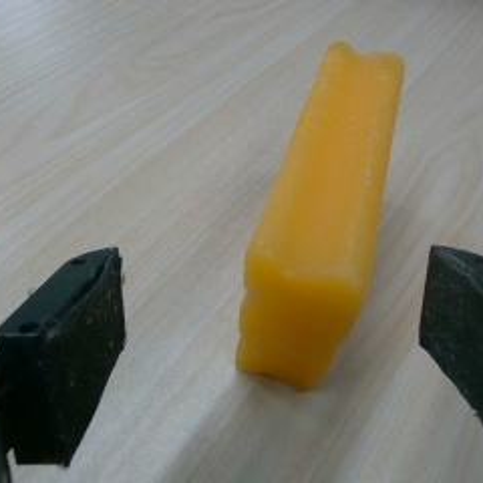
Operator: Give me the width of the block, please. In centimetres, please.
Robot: roughly 3.2 centimeters
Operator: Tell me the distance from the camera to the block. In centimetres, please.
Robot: It's 12.1 centimeters away.
